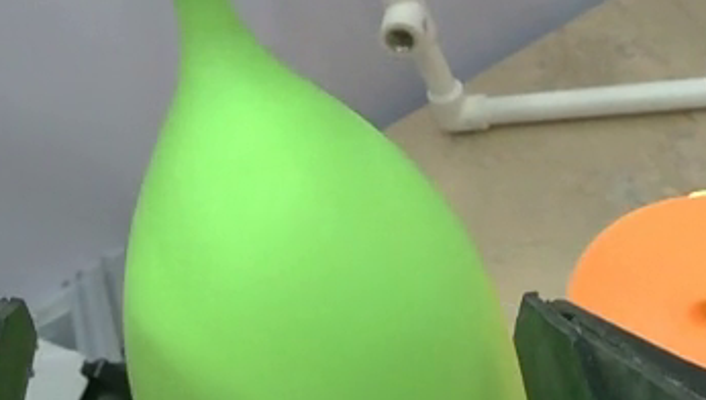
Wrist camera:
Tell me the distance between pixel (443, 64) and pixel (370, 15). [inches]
Approximately 4 in.
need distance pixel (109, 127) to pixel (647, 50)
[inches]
About 20 in.
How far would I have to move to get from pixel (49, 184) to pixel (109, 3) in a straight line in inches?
I get 8 in.
